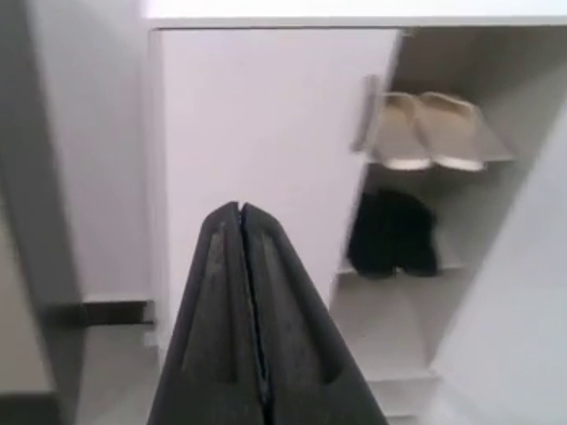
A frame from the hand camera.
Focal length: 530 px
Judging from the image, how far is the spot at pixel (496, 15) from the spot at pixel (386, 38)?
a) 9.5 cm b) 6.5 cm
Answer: a
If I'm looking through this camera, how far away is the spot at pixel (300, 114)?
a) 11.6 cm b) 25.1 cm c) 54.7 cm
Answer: c
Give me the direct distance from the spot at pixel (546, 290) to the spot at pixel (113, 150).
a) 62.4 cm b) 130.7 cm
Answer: a
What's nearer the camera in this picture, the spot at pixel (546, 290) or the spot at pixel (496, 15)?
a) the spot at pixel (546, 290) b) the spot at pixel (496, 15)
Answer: b
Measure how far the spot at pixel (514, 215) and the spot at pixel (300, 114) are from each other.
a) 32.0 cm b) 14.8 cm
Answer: a
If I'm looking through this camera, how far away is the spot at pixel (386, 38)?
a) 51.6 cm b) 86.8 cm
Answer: a
